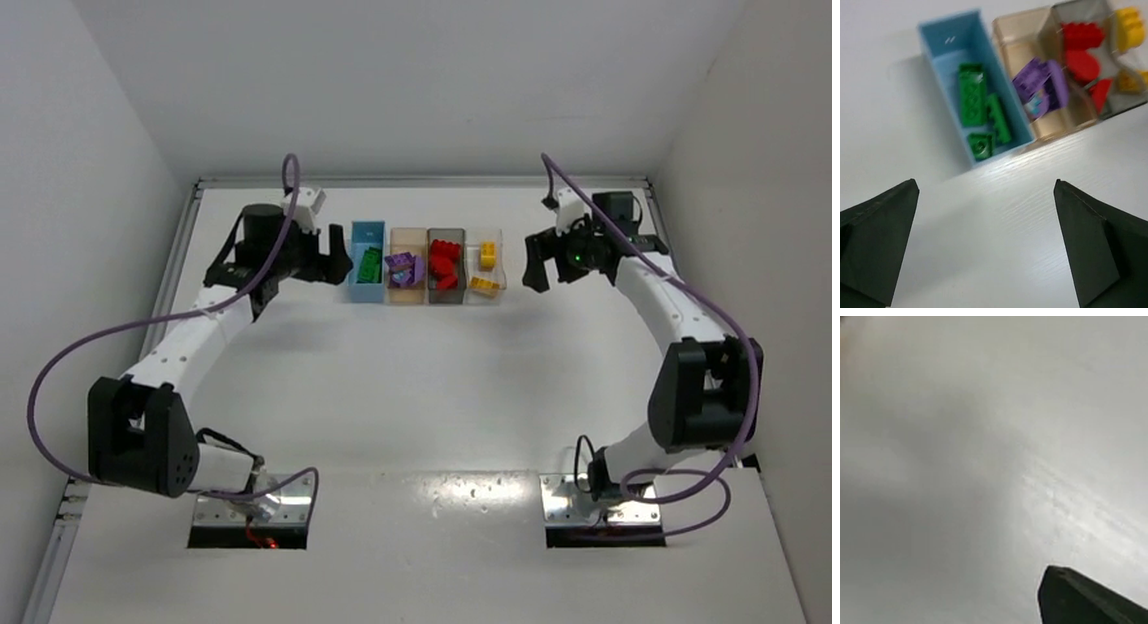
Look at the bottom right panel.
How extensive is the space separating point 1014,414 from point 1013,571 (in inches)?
2.83

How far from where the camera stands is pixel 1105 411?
29.3 centimetres

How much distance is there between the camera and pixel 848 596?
287 mm

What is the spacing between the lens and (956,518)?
290mm

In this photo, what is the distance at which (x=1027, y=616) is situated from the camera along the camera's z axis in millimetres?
295

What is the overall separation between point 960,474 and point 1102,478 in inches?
2.50

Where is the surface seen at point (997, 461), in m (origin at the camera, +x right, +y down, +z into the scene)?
(0.001, -0.004, 0.290)

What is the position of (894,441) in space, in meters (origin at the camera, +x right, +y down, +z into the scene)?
(-0.046, -0.013, 0.286)

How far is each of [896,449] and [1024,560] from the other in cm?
7.8

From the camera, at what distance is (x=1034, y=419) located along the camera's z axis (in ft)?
0.953

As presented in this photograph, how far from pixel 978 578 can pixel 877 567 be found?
47mm

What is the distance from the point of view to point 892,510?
0.287m

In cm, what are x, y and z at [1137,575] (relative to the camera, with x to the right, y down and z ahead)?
(6.4, 4.8, 29.9)

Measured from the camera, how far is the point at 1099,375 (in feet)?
0.958

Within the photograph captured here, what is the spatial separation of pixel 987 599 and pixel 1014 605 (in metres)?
0.013

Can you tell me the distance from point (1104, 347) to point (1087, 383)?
0.017m

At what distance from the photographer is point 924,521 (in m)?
0.289

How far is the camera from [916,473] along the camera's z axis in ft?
0.942
